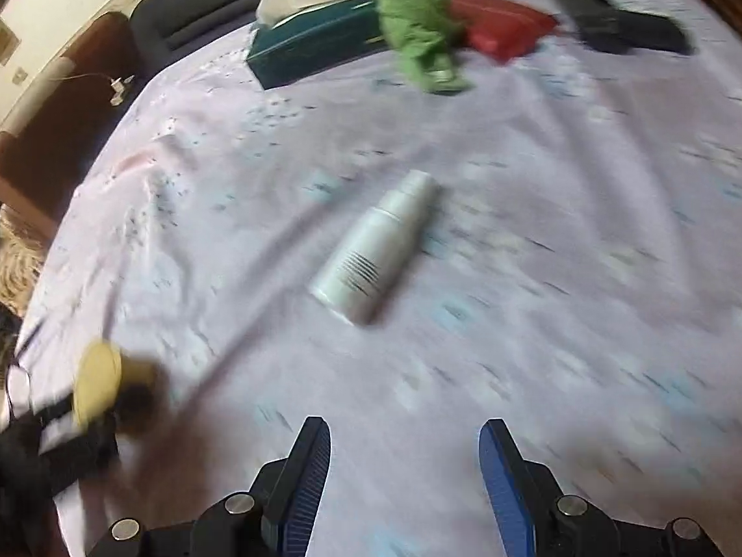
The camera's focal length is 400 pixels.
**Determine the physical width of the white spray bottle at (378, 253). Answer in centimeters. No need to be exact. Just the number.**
4

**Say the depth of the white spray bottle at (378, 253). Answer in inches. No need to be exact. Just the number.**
8

